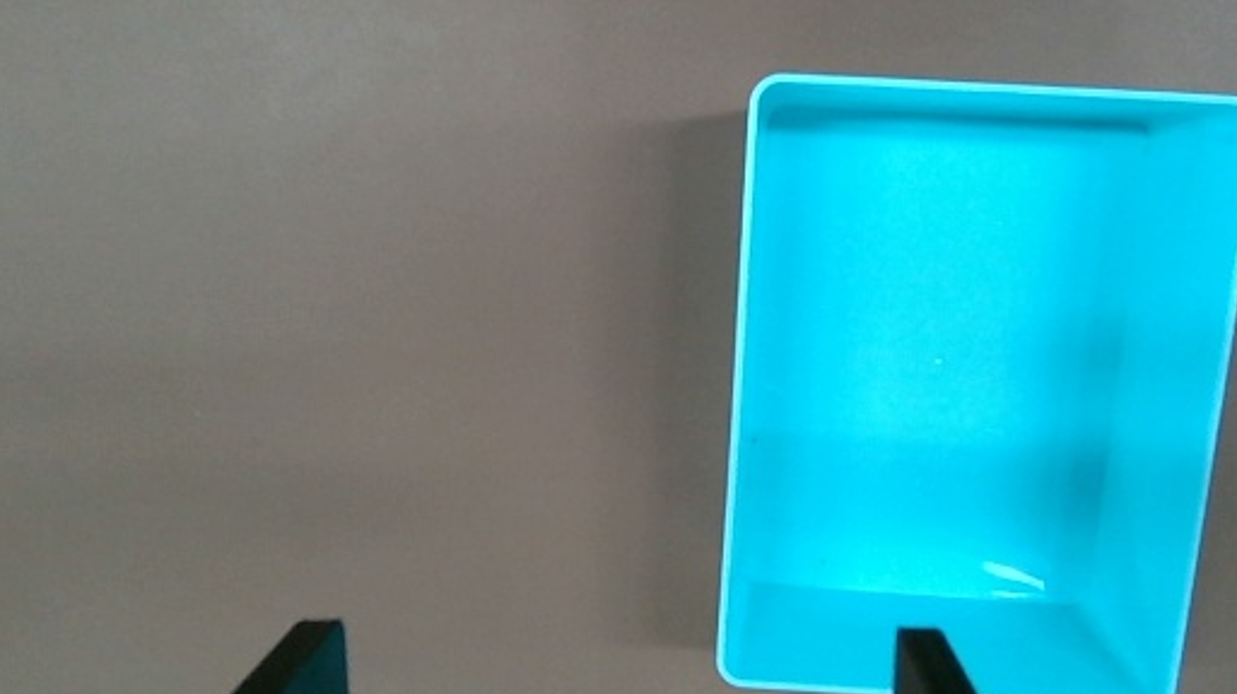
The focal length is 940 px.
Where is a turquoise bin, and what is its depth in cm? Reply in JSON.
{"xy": [992, 273], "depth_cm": 54.5}
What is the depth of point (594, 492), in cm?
58.6
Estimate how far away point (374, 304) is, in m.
0.573
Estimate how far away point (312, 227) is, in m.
0.567
